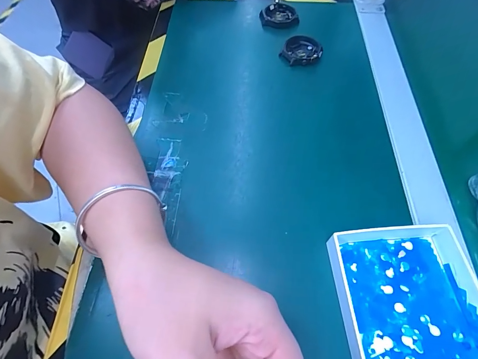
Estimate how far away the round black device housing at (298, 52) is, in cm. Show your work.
Edge pixels: (279, 53), (322, 53)
Real size ≈ 5.8 cm
Apparent size = 322 - 279 = 43 px
Focal length ≈ 280 px
Depth = focal length * real size / apparent size = 280 * 5.8 / 43 = 37.8 cm
